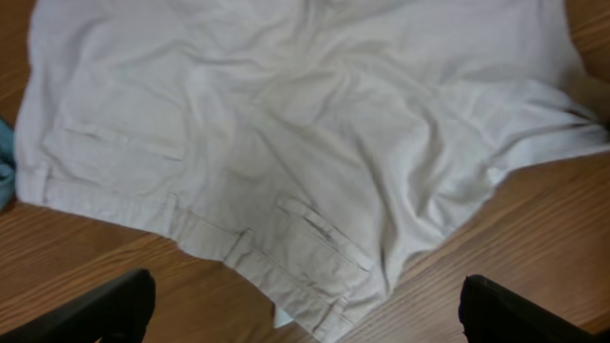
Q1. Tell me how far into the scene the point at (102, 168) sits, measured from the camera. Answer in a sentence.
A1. The image puts the point at (102, 168) at a depth of 37.8 cm.

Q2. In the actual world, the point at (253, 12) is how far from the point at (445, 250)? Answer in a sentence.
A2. The point at (253, 12) and the point at (445, 250) sit about 36.3 cm from each other.

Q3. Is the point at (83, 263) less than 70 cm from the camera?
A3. yes

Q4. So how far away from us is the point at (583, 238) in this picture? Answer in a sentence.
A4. The depth of the point at (583, 238) is 39.3 cm.

